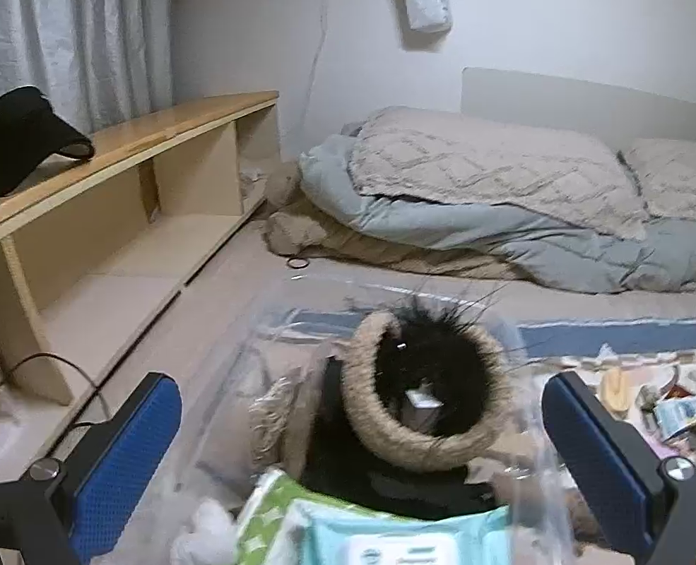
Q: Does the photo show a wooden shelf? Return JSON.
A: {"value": true}
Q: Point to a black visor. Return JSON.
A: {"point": [16, 140]}
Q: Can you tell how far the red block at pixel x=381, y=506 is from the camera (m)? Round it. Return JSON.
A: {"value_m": null}
